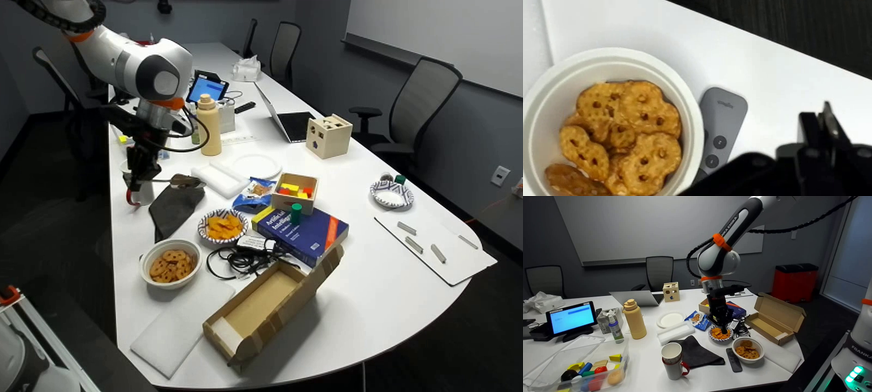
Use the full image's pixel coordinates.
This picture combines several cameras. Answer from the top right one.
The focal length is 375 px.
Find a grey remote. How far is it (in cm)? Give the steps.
Location: (725, 114)
Edges: (699, 167), (729, 91)
Size in pixels = sqrt((729 - 699)**2 + (167 - 91)**2) = 82 px
Real size ~ 7.9 cm
Distance from the camera = focal length * real size / size in pixels = 375 * 7.9 / 82 = 36.1 cm
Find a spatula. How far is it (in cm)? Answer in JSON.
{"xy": [831, 125], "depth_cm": 15.3}
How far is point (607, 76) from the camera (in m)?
0.337
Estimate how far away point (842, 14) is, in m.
1.203
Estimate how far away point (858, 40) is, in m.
1.193
